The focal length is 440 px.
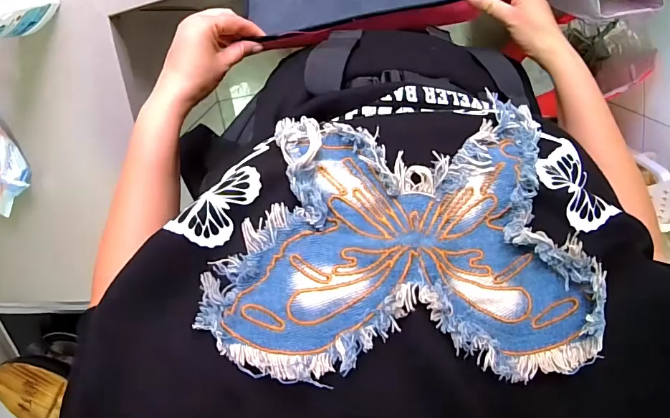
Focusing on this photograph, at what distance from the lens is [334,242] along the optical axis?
0.199 metres

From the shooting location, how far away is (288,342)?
17.8 cm

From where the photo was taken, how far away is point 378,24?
0.474 meters

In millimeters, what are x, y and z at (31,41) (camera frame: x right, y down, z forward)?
(-499, -268, 561)

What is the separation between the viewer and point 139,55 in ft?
2.514

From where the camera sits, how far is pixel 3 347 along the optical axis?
830 millimetres

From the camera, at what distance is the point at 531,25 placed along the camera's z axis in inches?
16.10

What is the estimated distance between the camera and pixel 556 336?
16.2 centimetres

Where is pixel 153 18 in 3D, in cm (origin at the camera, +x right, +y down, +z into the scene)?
(-34.9, -36.9, 74.6)

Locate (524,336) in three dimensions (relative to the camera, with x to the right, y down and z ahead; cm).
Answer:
(8.0, 5.5, 16.7)

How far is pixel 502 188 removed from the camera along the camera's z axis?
0.196 metres

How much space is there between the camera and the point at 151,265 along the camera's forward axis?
0.214 m
